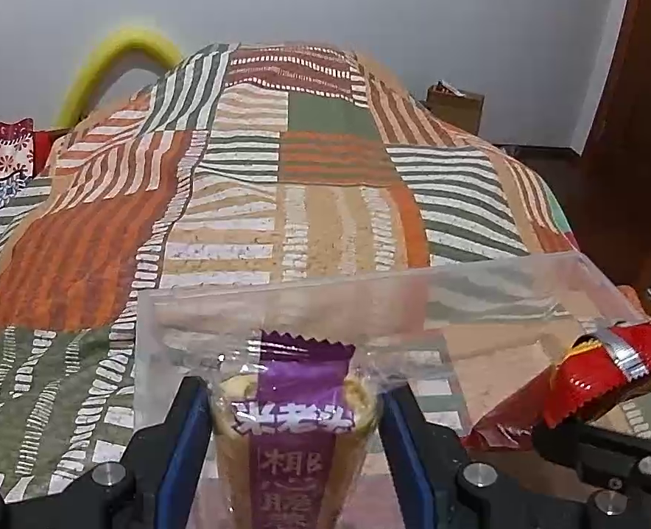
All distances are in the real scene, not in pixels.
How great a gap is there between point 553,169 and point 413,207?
208.6 cm

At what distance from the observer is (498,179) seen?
470 mm

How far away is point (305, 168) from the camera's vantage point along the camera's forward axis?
1.410ft

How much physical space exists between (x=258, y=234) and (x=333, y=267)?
5.9 centimetres

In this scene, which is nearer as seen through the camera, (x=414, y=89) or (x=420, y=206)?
(x=420, y=206)

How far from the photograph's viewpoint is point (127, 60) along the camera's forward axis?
1.241 m

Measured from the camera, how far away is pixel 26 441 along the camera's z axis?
19.2 cm

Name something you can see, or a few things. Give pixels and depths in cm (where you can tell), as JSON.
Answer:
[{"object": "purple-labelled beige snack pack", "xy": [290, 461], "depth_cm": 10.4}, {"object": "patchwork quilt", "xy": [224, 211], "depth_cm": 34.6}, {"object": "clear plastic bin", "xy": [518, 284]}]

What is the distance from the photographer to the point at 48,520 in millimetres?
61

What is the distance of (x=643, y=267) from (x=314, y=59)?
1296 millimetres

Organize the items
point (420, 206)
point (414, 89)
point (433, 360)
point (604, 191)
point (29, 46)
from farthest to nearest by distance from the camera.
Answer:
point (604, 191) → point (414, 89) → point (29, 46) → point (420, 206) → point (433, 360)

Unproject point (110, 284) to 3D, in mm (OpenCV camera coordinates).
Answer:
(-149, 14, 289)

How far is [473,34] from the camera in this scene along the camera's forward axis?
1.593 meters

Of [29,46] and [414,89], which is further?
[414,89]

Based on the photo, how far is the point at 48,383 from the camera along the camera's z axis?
22.9 cm

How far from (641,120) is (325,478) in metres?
2.280

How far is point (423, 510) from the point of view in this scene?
0.236 ft

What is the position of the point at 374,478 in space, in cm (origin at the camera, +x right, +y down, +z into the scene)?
(2.5, 10.5, 20.4)
